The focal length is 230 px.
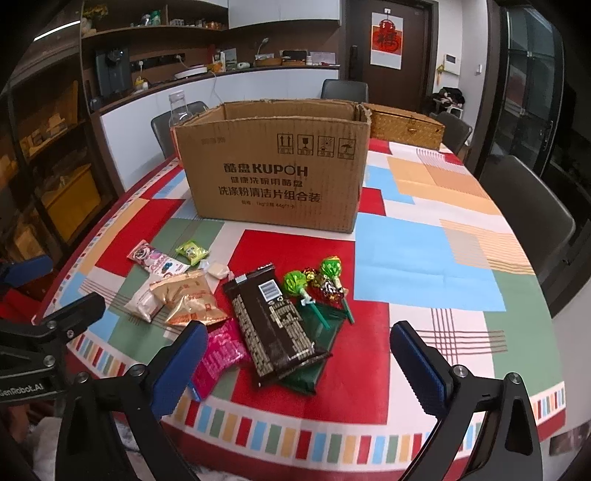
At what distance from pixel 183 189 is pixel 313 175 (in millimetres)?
294

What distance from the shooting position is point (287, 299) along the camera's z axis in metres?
0.21

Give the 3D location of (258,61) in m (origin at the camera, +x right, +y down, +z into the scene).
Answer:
(-0.396, -1.870, 1.587)

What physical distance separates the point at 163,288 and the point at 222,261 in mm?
84

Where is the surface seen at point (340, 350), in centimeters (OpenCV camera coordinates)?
(3.8, 8.7, 19.3)

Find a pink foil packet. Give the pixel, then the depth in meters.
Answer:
[221, 355], 0.163 meters

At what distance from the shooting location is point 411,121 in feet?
1.75

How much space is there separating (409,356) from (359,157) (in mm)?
195

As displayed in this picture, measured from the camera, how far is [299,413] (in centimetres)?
15.3

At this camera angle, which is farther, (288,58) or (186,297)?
(288,58)

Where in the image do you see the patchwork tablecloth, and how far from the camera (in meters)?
(424, 259), 0.267 meters

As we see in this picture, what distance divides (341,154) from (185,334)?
0.690 ft

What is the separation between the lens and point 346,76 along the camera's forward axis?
1.76 meters

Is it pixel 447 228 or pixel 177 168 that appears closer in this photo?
pixel 447 228

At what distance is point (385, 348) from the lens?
0.628 feet

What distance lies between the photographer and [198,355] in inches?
3.73

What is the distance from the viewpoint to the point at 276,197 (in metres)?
0.27

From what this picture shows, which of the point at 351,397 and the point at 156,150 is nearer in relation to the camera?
the point at 351,397

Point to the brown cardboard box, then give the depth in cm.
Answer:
[273,178], 25.3 cm

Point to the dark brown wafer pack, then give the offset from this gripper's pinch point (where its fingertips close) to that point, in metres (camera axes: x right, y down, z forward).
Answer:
(273, 326), offset (-0.023, 0.024, 0.059)

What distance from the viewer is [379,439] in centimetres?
13.1
